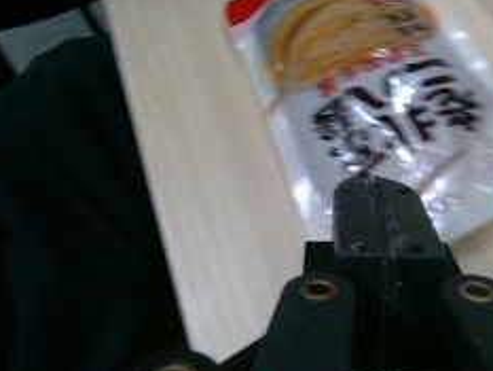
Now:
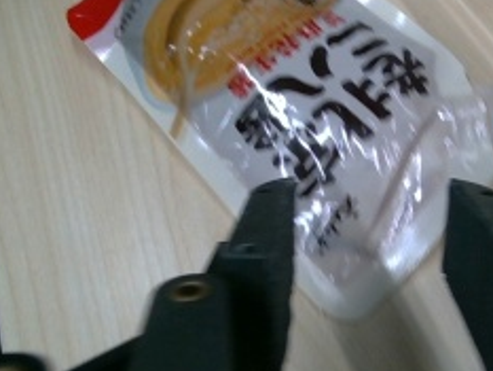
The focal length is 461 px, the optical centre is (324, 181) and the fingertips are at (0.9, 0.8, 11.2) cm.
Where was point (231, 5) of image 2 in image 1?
[341, 22]
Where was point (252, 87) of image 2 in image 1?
[334, 91]
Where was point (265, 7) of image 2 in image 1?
[366, 29]
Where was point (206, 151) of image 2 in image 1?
[285, 131]
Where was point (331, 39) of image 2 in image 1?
[410, 67]
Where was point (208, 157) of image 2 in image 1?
[286, 136]
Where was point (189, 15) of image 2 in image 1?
[307, 24]
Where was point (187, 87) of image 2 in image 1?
[288, 79]
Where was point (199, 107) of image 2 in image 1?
[292, 96]
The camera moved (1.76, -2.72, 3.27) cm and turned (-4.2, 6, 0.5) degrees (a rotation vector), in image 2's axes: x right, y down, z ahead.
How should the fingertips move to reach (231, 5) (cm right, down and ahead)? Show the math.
Match in image 1: (341, 22)
Lens distortion: small
Without the rotation = (341, 22) rotated by (4.2, -6, -0.5) degrees = (291, -17)
Parallax in x = 291 - 231 = 60 px
Pixels from centre = 291 - 324 = -33 px
Depth = (focal length × move right - pixels from centre × move ahead) / parallax = (461 × 1.76 - (-33) × 3.27) / 60 = (811.36 - (-107.91)) / 60 = 919.27 / 60 = 15.3 cm
Right of the camera = (x - centre x) × depth / focal length = (231 - 324) × 15.3 / 461 = -3.1 cm
Down from the camera = (y - centre y) × depth / focal length = (5 - 181) × 15.3 / 461 = -5.8 cm
Offset = (right, down, depth) - fingertips = (-3.1, -5.8, 15.3) - (0.9, 0.8, 11.2) = (-4.0, -6.6, 4.1) cm
Between the fingers? no
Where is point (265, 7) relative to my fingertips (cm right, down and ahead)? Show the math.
Match in image 1: (366, 29)
Lens distortion: small
Without the rotation = (366, 29) rotated by (4.2, -6, -0.5) degrees = (317, -9)
Parallax in x = 317 - 265 = 52 px
Pixels from centre = 317 - 324 = -7 px
Depth = (focal length × move right - pixels from centre × move ahead) / parallax = (461 × 1.76 - (-7) × 3.27) / 52 = (811.36 - (-22.89)) / 52 = 834.25 / 52 = 16.0 cm
Right of the camera = (x - centre x) × depth / focal length = (265 - 324) × 16.0 / 461 = -2.0 cm
Down from the camera = (y - centre y) × depth / focal length = (7 - 181) × 16.0 / 461 = -6.0 cm
Offset = (right, down, depth) - fingertips = (-2.0, -6.0, 16.0) - (0.9, 0.8, 11.2) = (-2.9, -6.8, 4.8) cm
Between the fingers? no
